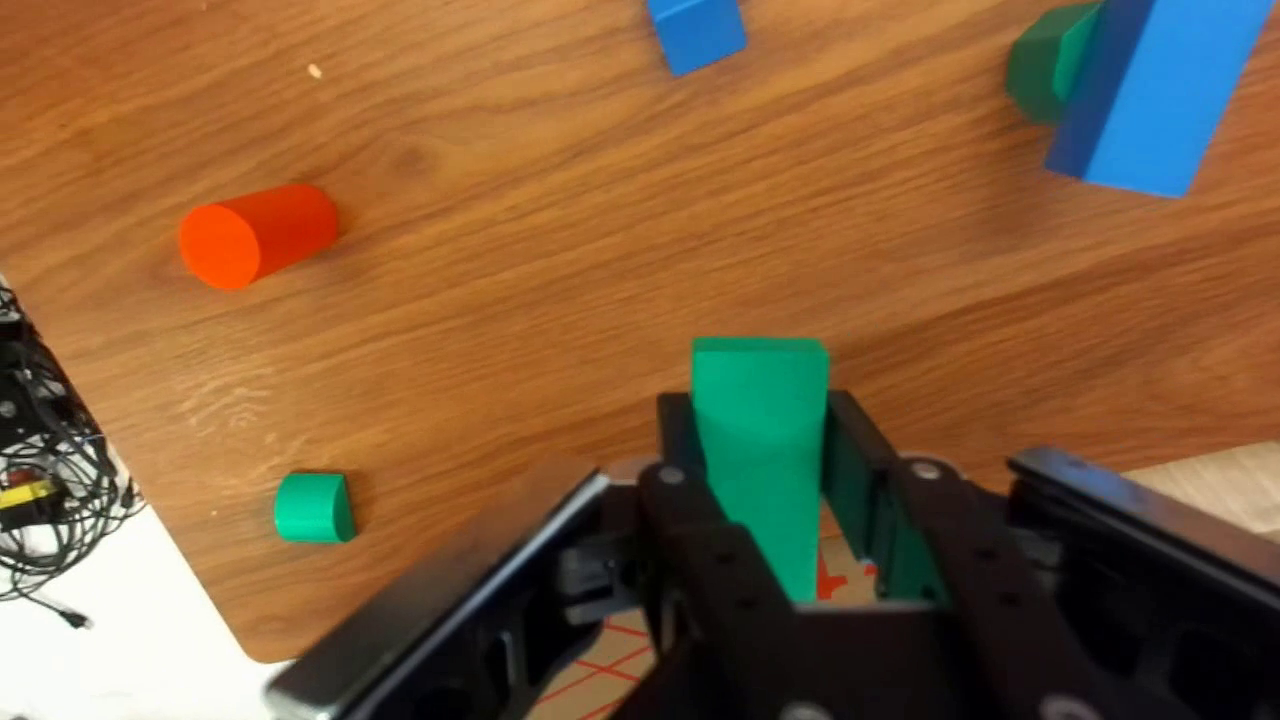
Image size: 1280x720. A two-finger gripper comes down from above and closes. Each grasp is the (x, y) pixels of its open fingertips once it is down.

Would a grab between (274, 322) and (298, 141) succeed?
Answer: Yes

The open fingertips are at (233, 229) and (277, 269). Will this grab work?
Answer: No

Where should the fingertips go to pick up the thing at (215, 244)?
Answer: [[241, 166], [299, 293]]

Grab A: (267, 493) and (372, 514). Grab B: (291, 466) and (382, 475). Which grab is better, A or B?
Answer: A

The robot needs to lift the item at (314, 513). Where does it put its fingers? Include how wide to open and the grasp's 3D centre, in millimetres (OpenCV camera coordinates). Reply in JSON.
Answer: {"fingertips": [[267, 500], [371, 507]], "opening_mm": 53, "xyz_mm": [-156, 68, 356]}

